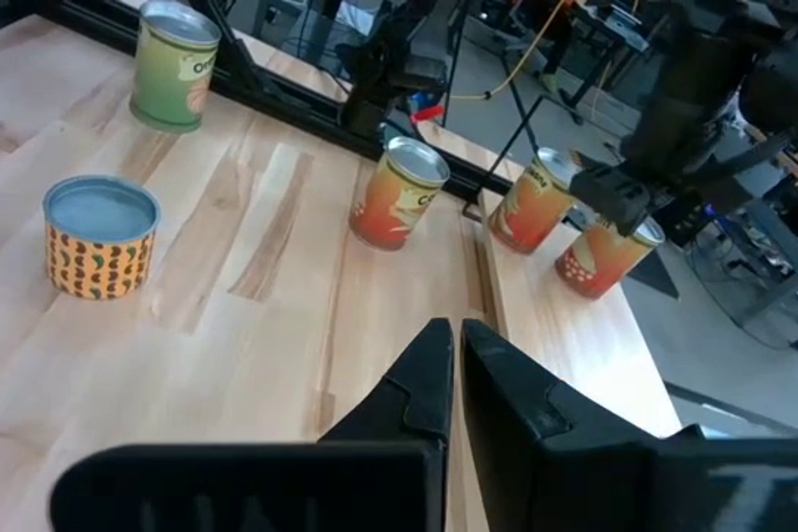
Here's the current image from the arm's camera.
Q1. Of the right or left border of the picture, which does the red-orange can at (x=605, y=253) sit nearer to?
A. left B. right
A1. B

Q2. Hit the orange can at (x=535, y=206) from its right side, as seen in the image: would it move toward the picture's middle?
A. yes B. no
A2. A

